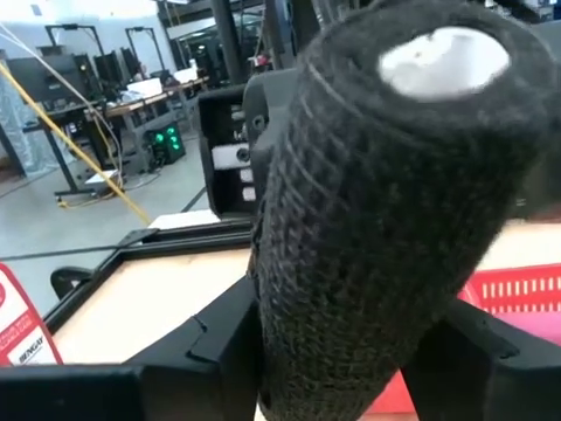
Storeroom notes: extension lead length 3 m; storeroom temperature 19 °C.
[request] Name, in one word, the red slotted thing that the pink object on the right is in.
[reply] Basket
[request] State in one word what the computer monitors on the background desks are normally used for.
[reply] Displaying
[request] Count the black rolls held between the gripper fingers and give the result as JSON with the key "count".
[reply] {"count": 1}
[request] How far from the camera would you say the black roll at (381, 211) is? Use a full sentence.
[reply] The black roll at (381, 211) appears at a camera distance of 5cm.
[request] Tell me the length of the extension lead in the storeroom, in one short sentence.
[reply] The extension lead is 3 m long.
